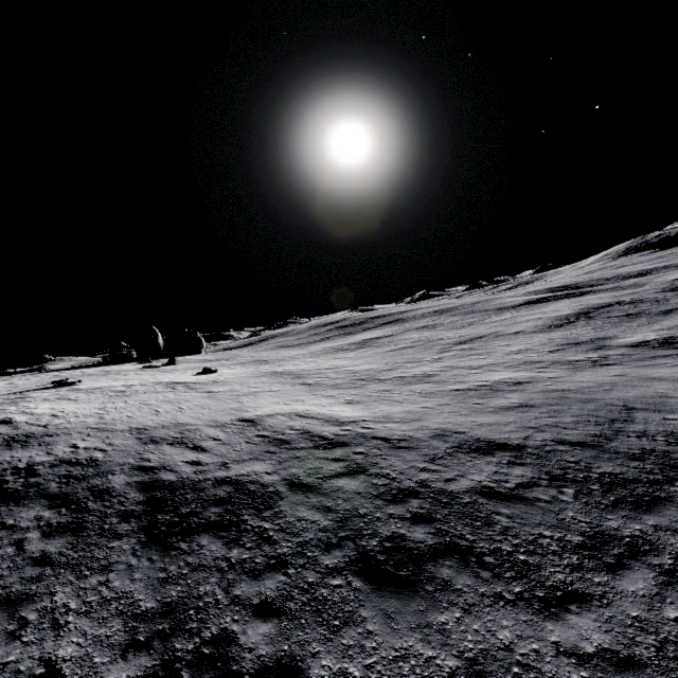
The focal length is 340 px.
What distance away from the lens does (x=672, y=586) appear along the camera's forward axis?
6.17m

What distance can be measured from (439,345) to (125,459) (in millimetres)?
30070

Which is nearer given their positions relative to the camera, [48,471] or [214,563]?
[214,563]

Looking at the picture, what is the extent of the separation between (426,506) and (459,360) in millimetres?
19055

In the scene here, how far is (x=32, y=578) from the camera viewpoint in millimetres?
7652

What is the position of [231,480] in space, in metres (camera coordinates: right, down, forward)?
(-3.59, 4.72, 11.30)

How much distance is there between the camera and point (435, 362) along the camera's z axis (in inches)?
1081

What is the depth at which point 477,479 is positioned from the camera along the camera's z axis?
1015 centimetres

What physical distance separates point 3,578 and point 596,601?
12.3m

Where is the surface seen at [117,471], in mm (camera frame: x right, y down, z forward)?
(-7851, 4703, 11992)

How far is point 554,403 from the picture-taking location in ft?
48.9

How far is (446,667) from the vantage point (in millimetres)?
5445

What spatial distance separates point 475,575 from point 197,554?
20.9ft

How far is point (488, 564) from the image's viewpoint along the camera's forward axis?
7238 millimetres

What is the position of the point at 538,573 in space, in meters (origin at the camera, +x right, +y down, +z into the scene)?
(4.03, 4.73, 6.84)

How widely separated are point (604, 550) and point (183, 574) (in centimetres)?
915

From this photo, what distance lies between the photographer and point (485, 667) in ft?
17.6

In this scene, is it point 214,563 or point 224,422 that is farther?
point 224,422

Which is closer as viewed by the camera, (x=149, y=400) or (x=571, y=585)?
(x=571, y=585)

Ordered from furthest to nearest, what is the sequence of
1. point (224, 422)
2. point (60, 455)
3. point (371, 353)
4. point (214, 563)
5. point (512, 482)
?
1. point (371, 353)
2. point (224, 422)
3. point (60, 455)
4. point (512, 482)
5. point (214, 563)

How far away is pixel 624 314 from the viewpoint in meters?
32.4

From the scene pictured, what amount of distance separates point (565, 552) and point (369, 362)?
84.7ft

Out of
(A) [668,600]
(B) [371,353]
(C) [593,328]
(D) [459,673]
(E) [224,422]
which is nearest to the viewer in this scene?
(D) [459,673]
